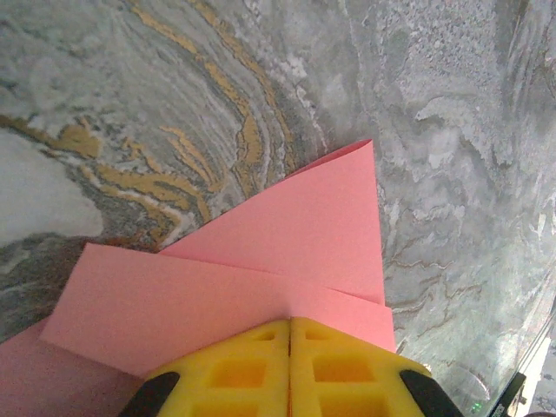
Query: At what distance from the camera does the surface at (324, 361) appear in cm?
Result: 7.0
Query: Pick the nearer of the surface at (426, 151) and the surface at (181, 321).
Result: surface at (181, 321)
Query: Tell me if the surface at (288, 347) is farther away than the surface at (341, 303).
Result: no
Query: Compute the depth of the surface at (175, 201) in camera coordinates. I need it in cm.
Result: 6.3
